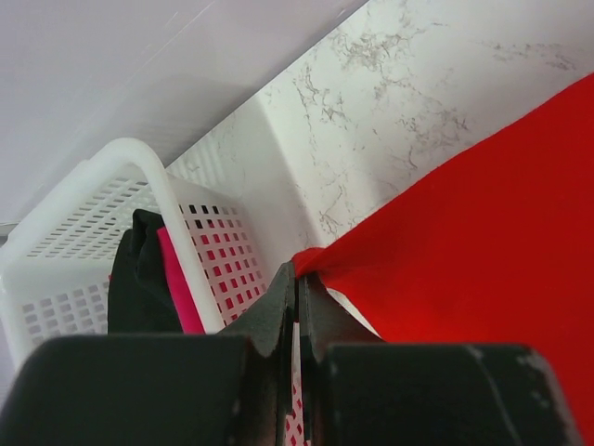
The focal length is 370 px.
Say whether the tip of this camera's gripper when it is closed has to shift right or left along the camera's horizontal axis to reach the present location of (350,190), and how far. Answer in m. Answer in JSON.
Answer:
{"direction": "right", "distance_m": 0.035}

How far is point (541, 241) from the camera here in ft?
0.624

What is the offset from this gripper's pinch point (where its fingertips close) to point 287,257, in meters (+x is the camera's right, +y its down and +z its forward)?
(-0.010, 0.008, 0.139)

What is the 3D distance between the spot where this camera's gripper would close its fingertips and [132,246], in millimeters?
111

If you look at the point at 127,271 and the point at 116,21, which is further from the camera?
the point at 127,271

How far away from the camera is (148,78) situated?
0.227 meters

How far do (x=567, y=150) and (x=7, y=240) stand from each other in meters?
0.406

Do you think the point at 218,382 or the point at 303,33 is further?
the point at 303,33

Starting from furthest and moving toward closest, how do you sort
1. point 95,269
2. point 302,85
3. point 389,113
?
point 95,269
point 302,85
point 389,113

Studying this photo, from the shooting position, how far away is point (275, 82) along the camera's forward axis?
276mm

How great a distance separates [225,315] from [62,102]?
0.524 feet

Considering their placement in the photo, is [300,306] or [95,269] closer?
[300,306]

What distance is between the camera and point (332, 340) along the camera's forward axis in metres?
0.074

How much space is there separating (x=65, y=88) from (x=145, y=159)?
6.3cm

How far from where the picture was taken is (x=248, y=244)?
281 millimetres

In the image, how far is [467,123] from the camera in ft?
0.693

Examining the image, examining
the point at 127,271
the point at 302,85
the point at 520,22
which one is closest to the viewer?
the point at 520,22

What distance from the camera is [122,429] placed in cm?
2.9

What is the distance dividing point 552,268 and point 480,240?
38 mm

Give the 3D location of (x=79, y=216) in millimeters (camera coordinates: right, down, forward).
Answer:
(-170, -6, 275)

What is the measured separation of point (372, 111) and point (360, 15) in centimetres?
6.3

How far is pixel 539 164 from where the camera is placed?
0.185 metres

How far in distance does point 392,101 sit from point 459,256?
0.106 m

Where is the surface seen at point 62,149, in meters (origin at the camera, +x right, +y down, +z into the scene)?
(-0.173, -0.054, 0.260)

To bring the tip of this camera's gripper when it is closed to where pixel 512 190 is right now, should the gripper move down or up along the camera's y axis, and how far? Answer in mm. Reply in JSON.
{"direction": "up", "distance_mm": 37}

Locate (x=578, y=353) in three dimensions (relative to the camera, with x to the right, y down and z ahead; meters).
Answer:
(0.144, 0.067, 0.188)

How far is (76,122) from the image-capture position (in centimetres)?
23.8
